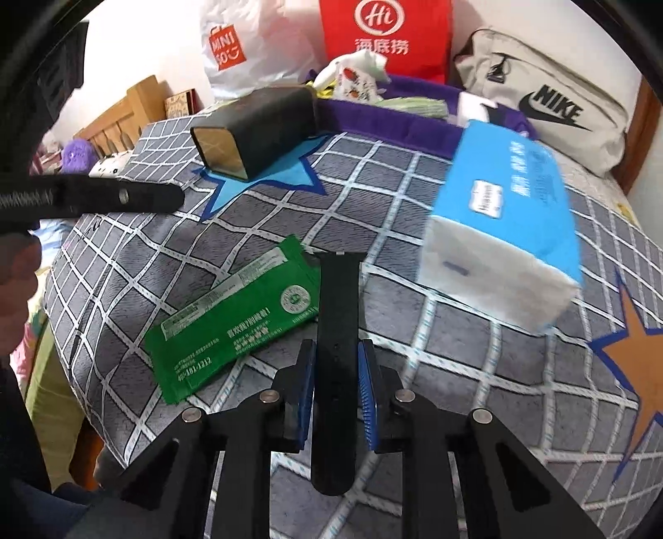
depth of pixel (296, 412)
Answer:
7.2cm
is pixel (331, 420) more distant from the lens than pixel (227, 277)
Return a boolean.
Answer:
false
Can you measure pixel (343, 125) to pixel (227, 277)?
Answer:
21.3cm
So how far away from us is pixel (252, 381) in this picture?
Answer:
12.6cm
